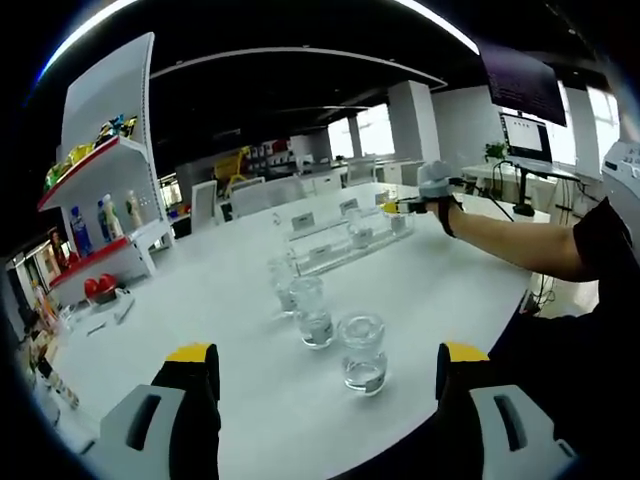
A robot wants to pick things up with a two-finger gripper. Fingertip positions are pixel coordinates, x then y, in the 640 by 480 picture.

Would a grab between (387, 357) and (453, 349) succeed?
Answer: No

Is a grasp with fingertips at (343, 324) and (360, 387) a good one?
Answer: Yes

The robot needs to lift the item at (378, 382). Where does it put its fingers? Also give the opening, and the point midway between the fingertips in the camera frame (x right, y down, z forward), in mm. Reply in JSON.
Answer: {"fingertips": [[330, 355], [396, 348]], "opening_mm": 59, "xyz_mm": [32, 94, 165]}

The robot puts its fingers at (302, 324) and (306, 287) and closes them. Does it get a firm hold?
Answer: Yes

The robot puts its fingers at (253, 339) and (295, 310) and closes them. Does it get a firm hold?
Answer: No

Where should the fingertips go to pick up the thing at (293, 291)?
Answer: [[285, 311], [334, 298]]

